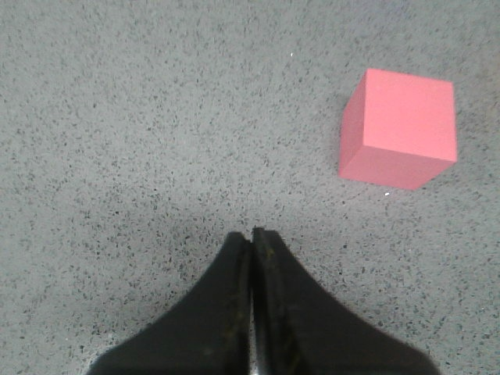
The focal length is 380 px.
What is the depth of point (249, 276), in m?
0.107
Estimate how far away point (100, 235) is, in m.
0.272
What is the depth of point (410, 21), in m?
0.364
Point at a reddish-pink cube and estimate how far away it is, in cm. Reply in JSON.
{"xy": [398, 136], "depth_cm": 24.8}
